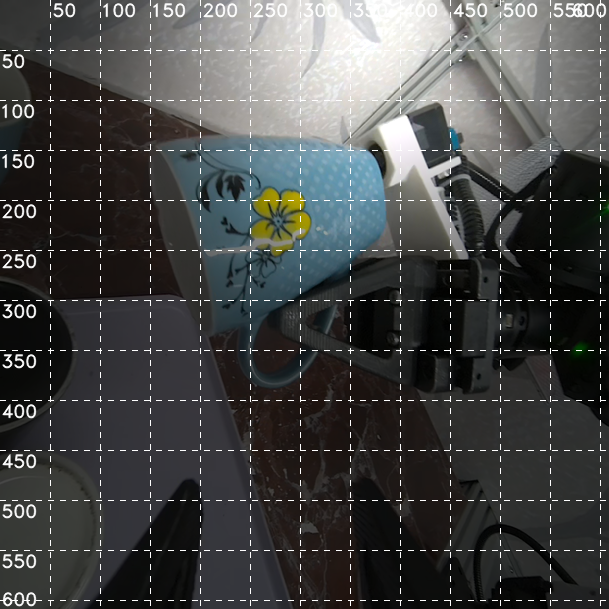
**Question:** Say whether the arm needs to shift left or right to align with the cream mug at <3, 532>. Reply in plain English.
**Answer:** Left, as far as I can tell.

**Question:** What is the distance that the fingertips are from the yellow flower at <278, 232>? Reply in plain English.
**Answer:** approx 8.8 cm

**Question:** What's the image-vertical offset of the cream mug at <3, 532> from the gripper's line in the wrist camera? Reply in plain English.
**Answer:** Shift 7.3 cm down to line up.

